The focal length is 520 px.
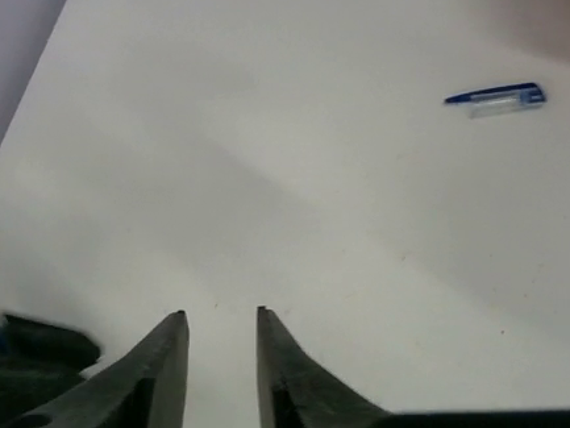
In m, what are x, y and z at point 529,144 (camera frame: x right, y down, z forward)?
(0.125, -0.035, 0.280)

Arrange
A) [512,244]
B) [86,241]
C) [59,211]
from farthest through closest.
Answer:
[59,211] > [86,241] > [512,244]

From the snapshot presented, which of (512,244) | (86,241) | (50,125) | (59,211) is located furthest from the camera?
(50,125)

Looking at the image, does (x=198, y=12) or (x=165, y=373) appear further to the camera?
(x=198, y=12)

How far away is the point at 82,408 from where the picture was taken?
0.248 ft

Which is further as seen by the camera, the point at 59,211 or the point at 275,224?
the point at 59,211

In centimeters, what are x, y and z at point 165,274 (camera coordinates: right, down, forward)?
(-9.2, 4.6, 39.1)

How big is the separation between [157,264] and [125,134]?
0.428 feet

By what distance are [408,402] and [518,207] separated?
0.379ft

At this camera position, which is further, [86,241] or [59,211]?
[59,211]

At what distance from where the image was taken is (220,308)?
35.5 centimetres

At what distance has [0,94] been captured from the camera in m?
0.581

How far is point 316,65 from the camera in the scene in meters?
0.365

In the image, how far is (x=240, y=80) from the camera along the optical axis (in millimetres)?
399

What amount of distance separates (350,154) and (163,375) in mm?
251

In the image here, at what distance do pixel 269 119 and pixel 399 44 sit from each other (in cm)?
9.8

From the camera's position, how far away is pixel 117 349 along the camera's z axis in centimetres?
39.9

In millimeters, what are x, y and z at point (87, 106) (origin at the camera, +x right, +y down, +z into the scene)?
(-191, -105, 498)

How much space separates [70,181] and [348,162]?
28.7cm

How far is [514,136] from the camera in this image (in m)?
0.286

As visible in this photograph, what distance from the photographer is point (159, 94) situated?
0.445 metres

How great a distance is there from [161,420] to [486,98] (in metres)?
0.262

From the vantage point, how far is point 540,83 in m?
0.286
